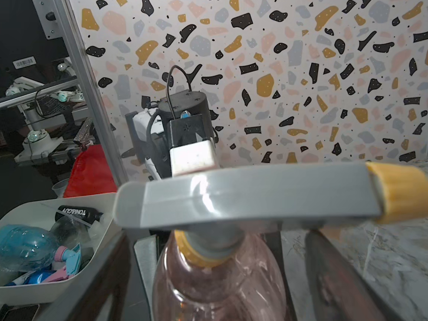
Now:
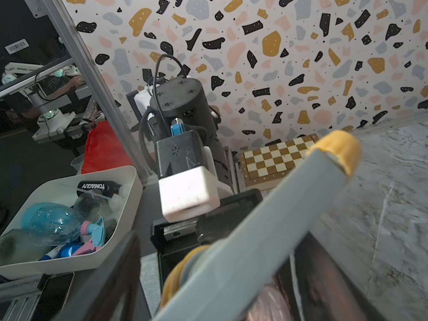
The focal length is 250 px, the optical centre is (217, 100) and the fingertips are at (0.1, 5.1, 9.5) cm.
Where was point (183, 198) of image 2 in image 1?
[191, 162]
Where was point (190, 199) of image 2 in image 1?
[198, 163]
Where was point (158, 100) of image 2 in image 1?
[167, 107]
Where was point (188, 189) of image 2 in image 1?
[196, 157]
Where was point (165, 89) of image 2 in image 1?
[172, 98]
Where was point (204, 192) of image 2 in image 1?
[210, 159]
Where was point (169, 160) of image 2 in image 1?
[180, 134]
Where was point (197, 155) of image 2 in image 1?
[205, 132]
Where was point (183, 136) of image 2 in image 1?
[193, 117]
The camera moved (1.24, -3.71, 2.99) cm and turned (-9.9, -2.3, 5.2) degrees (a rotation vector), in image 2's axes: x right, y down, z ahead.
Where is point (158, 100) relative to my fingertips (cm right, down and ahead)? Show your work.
Same point in image 1: (167, 107)
Lens distortion: small
Corrected for the turn = (167, 107) rotated by (9.9, 2.3, -5.2) degrees = (176, 68)
Disparity in y = 68 − 100 = -32 px
Pixels from centre = 68 − 100 = -32 px
Depth = (focal length × move down − pixels from centre × move ahead) / disparity = (250 × (-3.71) − (-32) × 2.99) / (-32) = (-927.5 − (-95.68)) / (-32) = -831.82 / (-32) = 26.0 cm
Right of the camera = (x − centre x) × depth / focal length = (158 − 217) × 26.0 / 250 = -6.1 cm
Down from the camera = (y − centre y) × depth / focal length = (100 − 100) × 26.0 / 250 = 0.0 cm
From the fingertips = (right, down, depth) − fingertips = (-6.1, 0.0, 26.0) − (0.1, 5.1, 9.5) = (-6.2, -5.1, 16.5) cm
Would the fingertips close on that exact spot? no
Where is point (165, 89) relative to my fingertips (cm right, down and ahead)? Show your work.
Same point in image 1: (172, 98)
Lens distortion: small
Corrected for the turn = (172, 98) rotated by (9.9, 2.3, -5.2) degrees = (180, 58)
Disparity in y = 58 − 89 = -31 px
Pixels from centre = 58 − 100 = -42 px
Depth = (focal length × move down − pixels from centre × move ahead) / disparity = (250 × (-3.71) − (-42) × 2.99) / (-31) = (-927.5 − (-125.58)) / (-31) = -801.92 / (-31) = 25.9 cm
Right of the camera = (x − centre x) × depth / focal length = (165 − 217) × 25.9 / 250 = -5.4 cm
Down from the camera = (y − centre y) × depth / focal length = (89 − 100) × 25.9 / 250 = -1.1 cm
From the fingertips = (right, down, depth) − fingertips = (-5.4, -1.1, 25.9) − (0.1, 5.1, 9.5) = (-5.5, -6.2, 16.4) cm
Would the fingertips close on that exact spot? no
